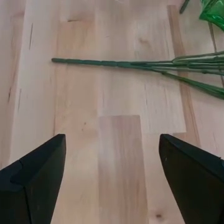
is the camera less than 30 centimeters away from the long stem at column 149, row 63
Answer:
Yes.
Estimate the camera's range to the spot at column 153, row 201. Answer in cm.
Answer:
18.4 centimeters.
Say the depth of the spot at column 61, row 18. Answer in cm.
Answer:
24.3 centimeters.
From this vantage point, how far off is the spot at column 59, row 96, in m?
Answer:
0.214 meters.
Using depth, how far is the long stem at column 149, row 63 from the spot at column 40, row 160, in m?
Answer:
0.178 meters.
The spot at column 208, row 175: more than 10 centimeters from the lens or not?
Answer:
No.
